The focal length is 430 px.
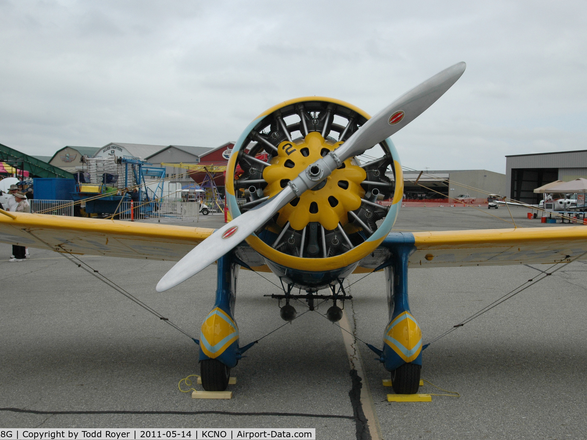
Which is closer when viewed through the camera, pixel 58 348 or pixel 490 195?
pixel 490 195

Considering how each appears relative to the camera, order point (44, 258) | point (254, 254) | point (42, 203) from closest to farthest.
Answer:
point (254, 254) < point (44, 258) < point (42, 203)

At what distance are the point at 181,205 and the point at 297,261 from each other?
26.4 metres

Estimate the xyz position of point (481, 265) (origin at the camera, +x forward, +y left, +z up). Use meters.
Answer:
(5.00, -2.18, -0.52)

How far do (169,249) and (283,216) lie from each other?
1769mm

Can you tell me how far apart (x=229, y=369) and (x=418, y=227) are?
1751 cm

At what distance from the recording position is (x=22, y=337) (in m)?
5.24

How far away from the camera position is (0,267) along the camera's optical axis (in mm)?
10496

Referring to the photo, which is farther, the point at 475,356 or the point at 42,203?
the point at 42,203

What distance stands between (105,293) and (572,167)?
5614cm

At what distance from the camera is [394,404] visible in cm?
346

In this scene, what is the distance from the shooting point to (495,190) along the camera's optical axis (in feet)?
197

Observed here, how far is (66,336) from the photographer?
17.4ft

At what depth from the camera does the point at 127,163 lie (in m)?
22.7

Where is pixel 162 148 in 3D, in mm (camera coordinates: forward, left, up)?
(80173, 23992, 13062)

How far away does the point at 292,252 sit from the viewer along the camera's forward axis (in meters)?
3.28

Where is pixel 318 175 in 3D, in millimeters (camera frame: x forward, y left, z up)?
(2907, -169, 298)

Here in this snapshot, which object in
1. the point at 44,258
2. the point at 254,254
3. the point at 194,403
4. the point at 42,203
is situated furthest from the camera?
the point at 42,203

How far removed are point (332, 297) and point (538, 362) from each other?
2225mm

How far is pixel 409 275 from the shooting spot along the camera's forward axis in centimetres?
974

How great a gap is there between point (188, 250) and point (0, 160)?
29413mm

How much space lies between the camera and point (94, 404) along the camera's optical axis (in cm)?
347

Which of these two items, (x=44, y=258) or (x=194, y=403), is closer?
(x=194, y=403)
